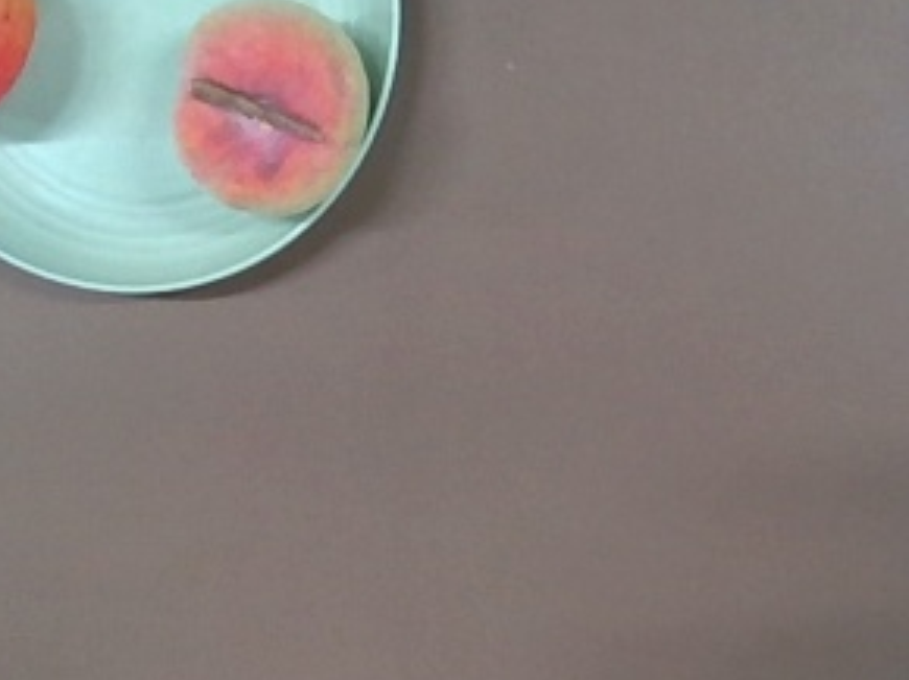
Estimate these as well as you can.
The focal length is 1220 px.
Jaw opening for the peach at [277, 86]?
Approx. 6.9 centimeters.
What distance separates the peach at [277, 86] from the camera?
Approx. 45.4 centimeters.
